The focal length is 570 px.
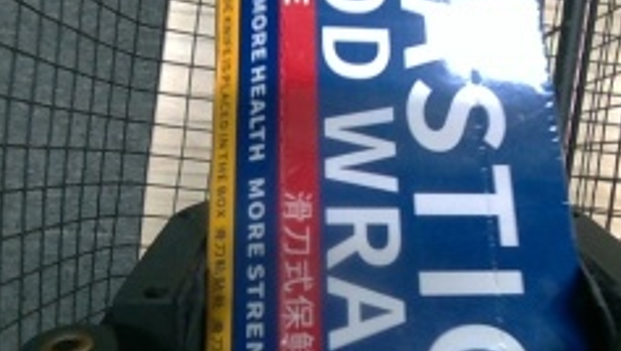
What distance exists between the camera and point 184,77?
278 mm

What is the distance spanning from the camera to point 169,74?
0.911 ft

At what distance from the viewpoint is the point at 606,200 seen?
0.953 feet

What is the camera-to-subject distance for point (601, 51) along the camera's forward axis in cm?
28.7

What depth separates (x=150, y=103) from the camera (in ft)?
0.92

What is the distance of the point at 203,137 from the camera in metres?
0.28

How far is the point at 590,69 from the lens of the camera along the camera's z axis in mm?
288

